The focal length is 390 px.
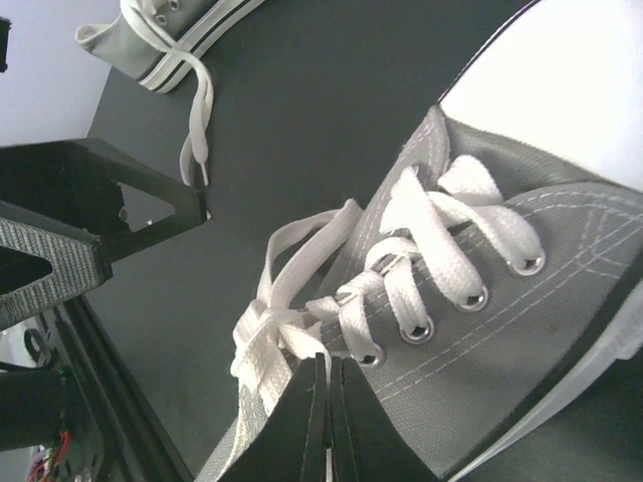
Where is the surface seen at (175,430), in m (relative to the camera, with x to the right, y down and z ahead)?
(-0.094, 0.124, 0.257)

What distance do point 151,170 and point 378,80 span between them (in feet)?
0.394

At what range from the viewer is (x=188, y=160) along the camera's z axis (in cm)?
30.2

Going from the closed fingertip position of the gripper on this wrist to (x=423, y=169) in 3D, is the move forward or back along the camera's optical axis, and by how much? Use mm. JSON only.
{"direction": "forward", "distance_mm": 21}

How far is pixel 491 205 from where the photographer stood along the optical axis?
10.0 cm

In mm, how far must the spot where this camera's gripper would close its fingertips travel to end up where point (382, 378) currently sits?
23

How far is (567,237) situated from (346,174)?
12.0 cm

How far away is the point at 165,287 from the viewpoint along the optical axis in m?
0.299

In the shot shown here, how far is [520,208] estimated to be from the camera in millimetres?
97

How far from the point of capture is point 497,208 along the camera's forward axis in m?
0.097

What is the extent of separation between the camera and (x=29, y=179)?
0.176m

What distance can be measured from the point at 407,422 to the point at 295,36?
0.233 m

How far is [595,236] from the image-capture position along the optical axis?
9.5cm

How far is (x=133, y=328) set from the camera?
0.321 m

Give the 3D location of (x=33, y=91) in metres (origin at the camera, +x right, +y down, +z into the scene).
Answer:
(-0.346, -0.184, 0.474)

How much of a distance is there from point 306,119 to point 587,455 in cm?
19.6

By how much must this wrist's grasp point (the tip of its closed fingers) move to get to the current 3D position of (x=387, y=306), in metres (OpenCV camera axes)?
(0.016, -0.016, 0.011)

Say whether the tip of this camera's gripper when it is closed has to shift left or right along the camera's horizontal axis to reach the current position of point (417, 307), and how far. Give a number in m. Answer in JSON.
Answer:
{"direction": "right", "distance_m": 0.024}

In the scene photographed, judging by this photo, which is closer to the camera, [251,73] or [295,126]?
[295,126]

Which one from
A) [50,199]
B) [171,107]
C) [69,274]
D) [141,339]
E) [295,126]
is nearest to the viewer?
[69,274]

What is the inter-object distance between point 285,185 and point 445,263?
0.145 metres

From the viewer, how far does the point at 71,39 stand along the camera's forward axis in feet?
1.558

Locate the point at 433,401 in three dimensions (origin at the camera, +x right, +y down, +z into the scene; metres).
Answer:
(0.032, 0.044, 0.109)

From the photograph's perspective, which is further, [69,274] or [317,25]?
[317,25]

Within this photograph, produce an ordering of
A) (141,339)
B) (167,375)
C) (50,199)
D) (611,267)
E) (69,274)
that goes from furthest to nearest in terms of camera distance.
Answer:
(141,339), (167,375), (50,199), (69,274), (611,267)

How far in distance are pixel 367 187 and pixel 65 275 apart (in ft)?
0.423

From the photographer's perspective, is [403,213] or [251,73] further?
[251,73]
